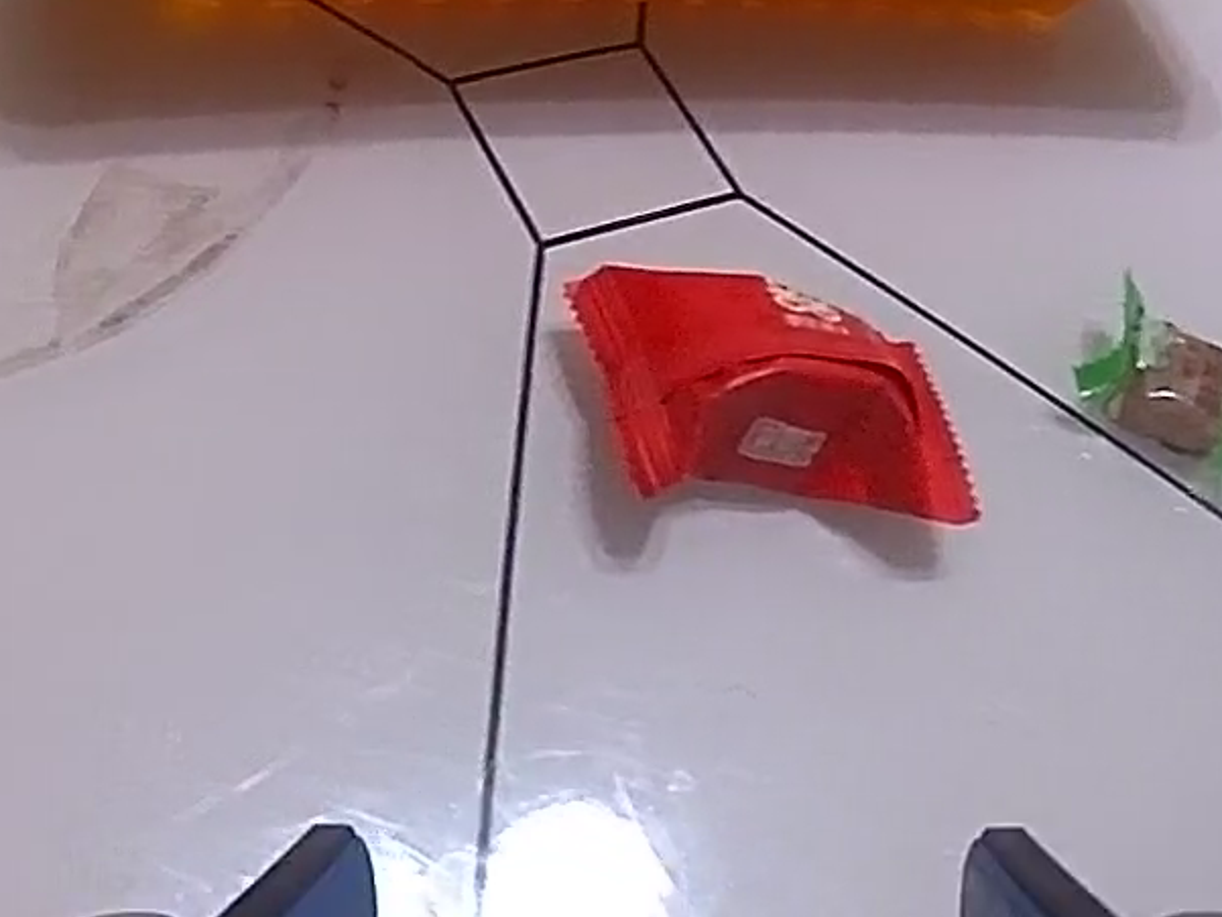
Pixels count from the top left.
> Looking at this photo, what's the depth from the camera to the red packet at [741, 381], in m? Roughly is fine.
about 0.24m
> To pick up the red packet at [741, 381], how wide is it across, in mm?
about 34mm
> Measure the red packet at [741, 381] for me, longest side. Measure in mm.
about 58mm
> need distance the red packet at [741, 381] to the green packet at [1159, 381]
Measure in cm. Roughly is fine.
about 9cm
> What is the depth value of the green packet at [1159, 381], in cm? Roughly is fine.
about 29cm
